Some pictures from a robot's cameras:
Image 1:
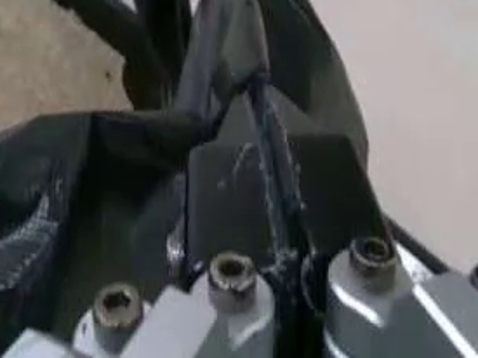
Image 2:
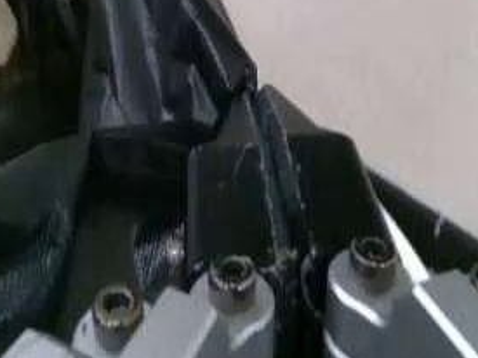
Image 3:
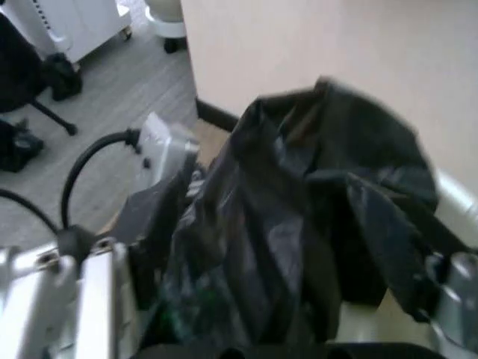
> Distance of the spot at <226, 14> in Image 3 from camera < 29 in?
Yes.
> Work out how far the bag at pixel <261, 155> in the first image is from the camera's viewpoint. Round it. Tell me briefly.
Maybe 5 in.
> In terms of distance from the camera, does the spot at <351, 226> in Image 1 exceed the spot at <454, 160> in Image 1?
No.
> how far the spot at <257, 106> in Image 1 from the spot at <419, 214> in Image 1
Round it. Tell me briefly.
It's about 18 in.
